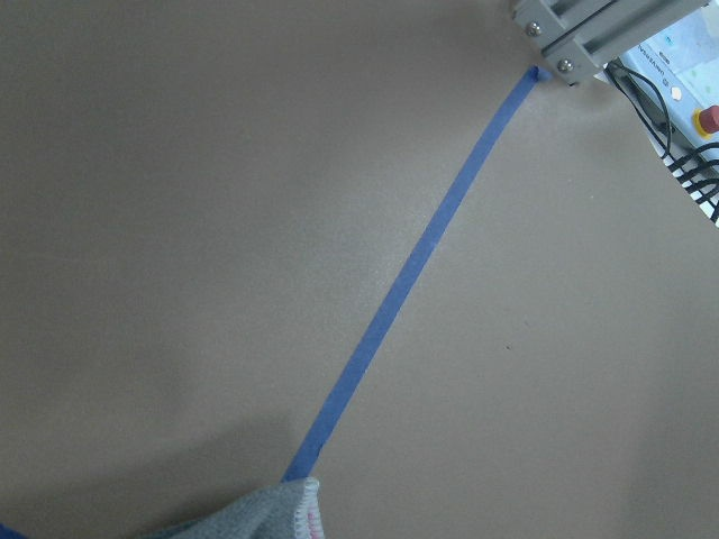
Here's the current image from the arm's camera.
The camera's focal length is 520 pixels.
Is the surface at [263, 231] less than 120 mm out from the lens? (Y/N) N.
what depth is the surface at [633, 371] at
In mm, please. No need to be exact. 335 mm.
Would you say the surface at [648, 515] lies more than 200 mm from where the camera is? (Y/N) Y.
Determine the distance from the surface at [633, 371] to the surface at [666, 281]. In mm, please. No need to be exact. 79 mm.
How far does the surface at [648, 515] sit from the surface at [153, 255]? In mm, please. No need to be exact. 322 mm.
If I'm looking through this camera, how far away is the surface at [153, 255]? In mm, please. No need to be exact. 213 mm.
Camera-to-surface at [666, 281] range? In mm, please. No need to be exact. 370 mm.
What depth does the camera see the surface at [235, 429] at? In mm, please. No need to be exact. 215 mm.
